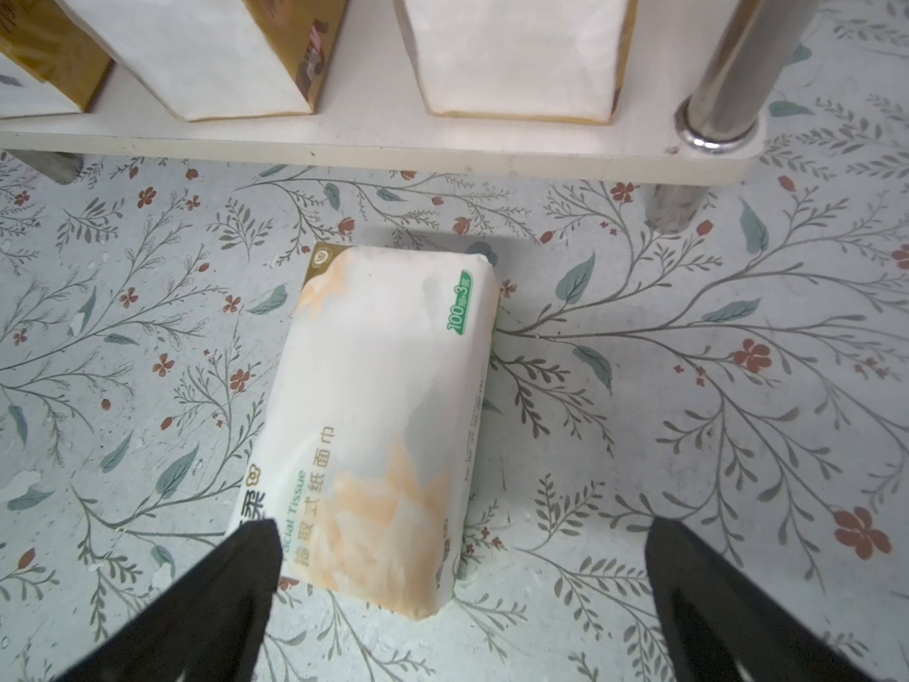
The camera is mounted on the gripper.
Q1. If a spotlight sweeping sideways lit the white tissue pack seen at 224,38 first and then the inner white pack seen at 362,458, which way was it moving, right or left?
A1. right

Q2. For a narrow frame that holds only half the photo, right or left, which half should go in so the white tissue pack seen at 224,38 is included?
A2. left

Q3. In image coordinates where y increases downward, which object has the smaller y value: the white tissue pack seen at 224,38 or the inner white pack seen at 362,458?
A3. the white tissue pack

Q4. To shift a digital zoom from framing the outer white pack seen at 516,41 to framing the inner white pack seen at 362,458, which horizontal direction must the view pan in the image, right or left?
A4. left

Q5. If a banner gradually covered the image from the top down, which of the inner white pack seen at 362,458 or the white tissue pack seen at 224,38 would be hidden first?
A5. the white tissue pack

